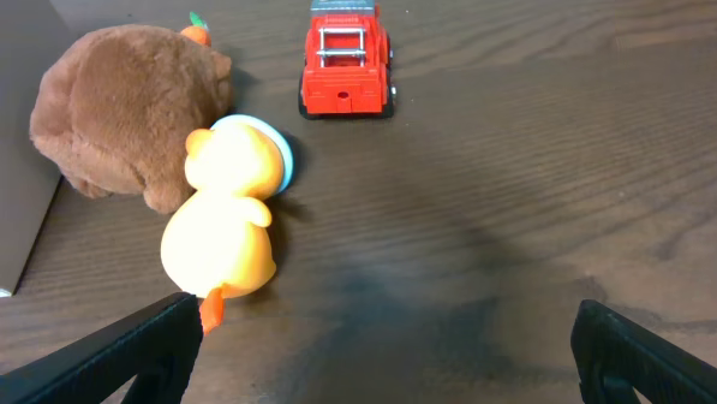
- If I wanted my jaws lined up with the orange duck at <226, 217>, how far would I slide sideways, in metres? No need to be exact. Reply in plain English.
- The lateral move that lines the hand up with the orange duck at <226, 217> is 0.07 metres left.
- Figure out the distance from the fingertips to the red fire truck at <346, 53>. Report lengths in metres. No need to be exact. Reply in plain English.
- From the end effector fingertips to the red fire truck at <346, 53> it is 0.18 metres.
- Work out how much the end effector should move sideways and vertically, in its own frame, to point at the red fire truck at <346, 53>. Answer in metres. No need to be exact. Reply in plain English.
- The alignment correction needed for the red fire truck at <346, 53> in the gripper's frame is 0.02 metres left and 0.05 metres up.
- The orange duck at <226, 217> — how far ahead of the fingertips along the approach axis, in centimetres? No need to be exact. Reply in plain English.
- The forward distance from the fingertips along the tool axis to the orange duck at <226, 217> is 9 centimetres.
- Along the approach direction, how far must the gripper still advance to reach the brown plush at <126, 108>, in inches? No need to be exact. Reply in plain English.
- Moving straight along its axis, the tool tip reaches the level of the brown plush at <126, 108> after 5 inches.
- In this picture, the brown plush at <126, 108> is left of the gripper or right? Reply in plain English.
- With the gripper as reference, the brown plush at <126, 108> sits to the left.
